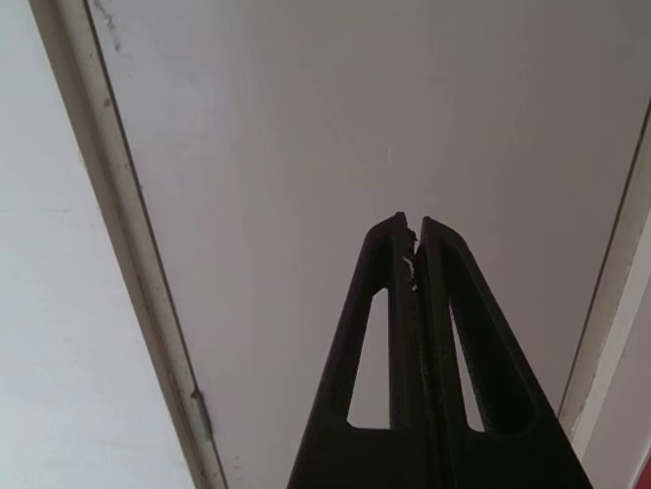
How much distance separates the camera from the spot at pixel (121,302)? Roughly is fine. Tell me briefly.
Looking through the camera, the spot at pixel (121,302) is about 74 centimeters away.
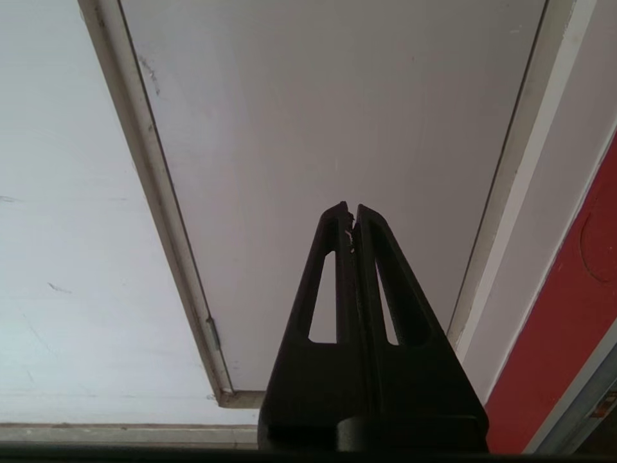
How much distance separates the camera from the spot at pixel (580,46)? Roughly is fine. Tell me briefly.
Looking through the camera, the spot at pixel (580,46) is about 48 centimeters away.
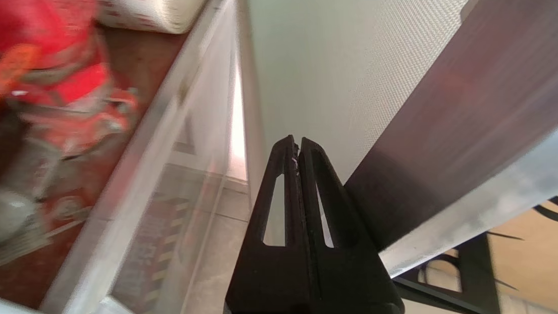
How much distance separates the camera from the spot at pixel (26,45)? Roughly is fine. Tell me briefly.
Looking through the camera, the spot at pixel (26,45) is about 24 centimeters away.
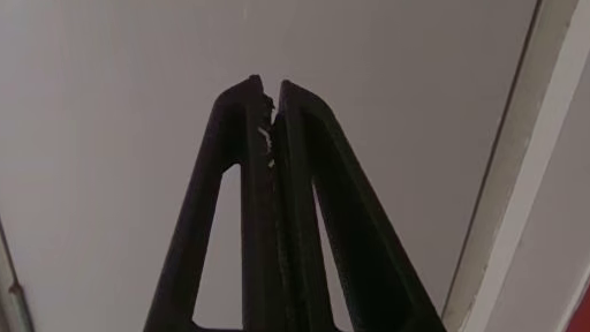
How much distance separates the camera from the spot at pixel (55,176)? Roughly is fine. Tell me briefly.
Looking through the camera, the spot at pixel (55,176) is about 73 centimeters away.
